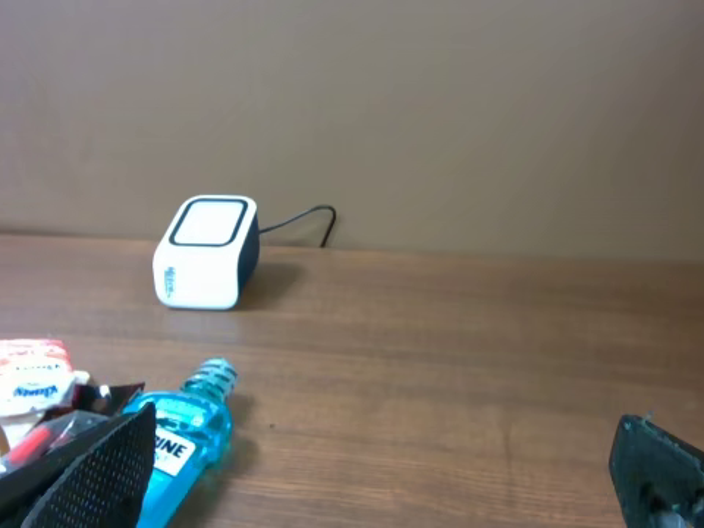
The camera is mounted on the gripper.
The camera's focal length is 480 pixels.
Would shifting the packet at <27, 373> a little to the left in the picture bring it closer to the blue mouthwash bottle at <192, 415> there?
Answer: No.
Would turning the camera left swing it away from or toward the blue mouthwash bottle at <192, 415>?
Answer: Toward.
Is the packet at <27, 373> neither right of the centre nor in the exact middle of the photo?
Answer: Yes.
